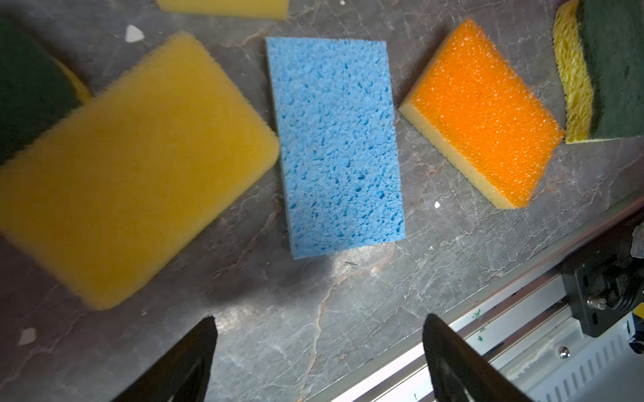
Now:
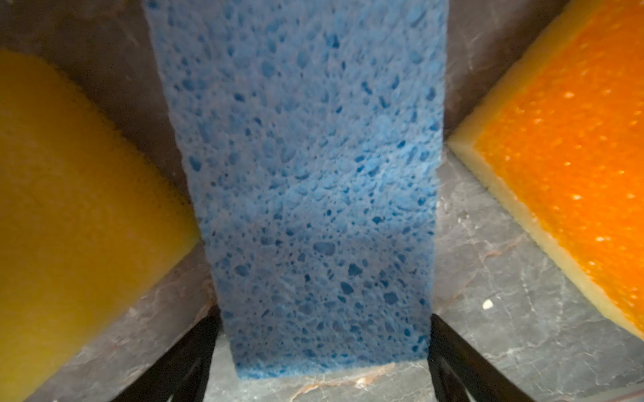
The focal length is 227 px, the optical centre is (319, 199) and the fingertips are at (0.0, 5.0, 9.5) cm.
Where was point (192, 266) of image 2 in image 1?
[267, 183]
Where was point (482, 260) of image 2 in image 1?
[428, 176]
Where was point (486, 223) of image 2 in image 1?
[425, 153]
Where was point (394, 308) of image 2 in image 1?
[383, 201]
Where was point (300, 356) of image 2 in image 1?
[334, 236]
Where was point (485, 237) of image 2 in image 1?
[426, 161]
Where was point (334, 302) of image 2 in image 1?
[352, 197]
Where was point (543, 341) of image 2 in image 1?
[473, 230]
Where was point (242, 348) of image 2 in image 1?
[299, 231]
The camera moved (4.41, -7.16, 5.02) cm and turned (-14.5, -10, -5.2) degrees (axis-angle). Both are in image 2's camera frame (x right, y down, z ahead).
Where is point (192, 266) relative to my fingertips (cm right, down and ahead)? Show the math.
In image 1: (267, 183)
Lens distortion: small
Corrected for the turn = (267, 183) rotated by (14.5, 10, 5.2) degrees = (310, 121)
Disparity in y = 121 - 266 = -145 px
Pixels from centre = 121 - 199 = -78 px
Depth = (focal length × move down - pixels from centre × move ahead) / disparity = (227 × (-7.16) - (-78) × 5.02) / (-145) = (-1625.32 - (-391.56)) / (-145) = -1233.76 / (-145) = 8.5 cm
Right of the camera = (x - centre x) × depth / focal length = (192 - 319) × 8.5 / 227 = -4.8 cm
Down from the camera = (y - centre y) × depth / focal length = (266 - 199) × 8.5 / 227 = 2.5 cm
Offset = (right, down, depth) - fingertips = (-4.8, 2.5, 8.5) - (0.0, 5.0, 9.5) = (-4.8, -2.5, -1.0) cm
Between the fingers? no
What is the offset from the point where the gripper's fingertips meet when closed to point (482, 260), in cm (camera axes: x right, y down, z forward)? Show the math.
In image 1: (428, 176)
Lens distortion: small
Corrected for the turn = (428, 176) rotated by (14.5, 10, 5.2) degrees = (495, 123)
Disparity in y = 123 - 260 = -137 px
Pixels from centre = 123 - 199 = -76 px
Depth = (focal length × move down - pixels from centre × move ahead) / disparity = (227 × (-7.16) - (-76) × 5.02) / (-137) = (-1625.32 - (-381.52)) / (-137) = -1243.8 / (-137) = 9.1 cm
Right of the camera ≈ 6.6 cm
Down from the camera ≈ 2.3 cm
Offset = (right, down, depth) - fingertips = (6.6, 2.3, 9.1) - (0.0, 5.0, 9.5) = (6.6, -2.7, -0.4) cm
Between the fingers? no
